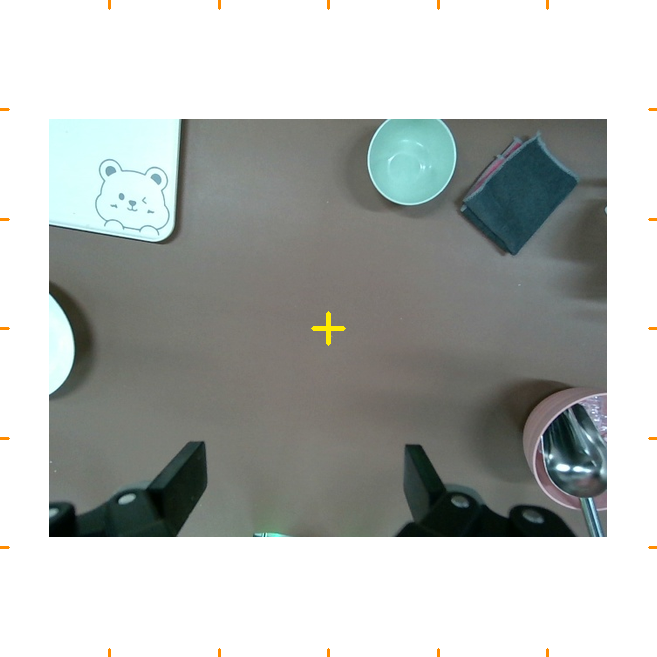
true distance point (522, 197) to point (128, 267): 24.3 in.
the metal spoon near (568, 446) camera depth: 20.6 in.
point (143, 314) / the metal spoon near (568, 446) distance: 28.1 in.
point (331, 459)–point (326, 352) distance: 7.8 in.
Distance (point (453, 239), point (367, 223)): 5.3 in.
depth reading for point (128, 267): 21.3 in.
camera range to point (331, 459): 23.7 in.
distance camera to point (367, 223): 20.4 in.
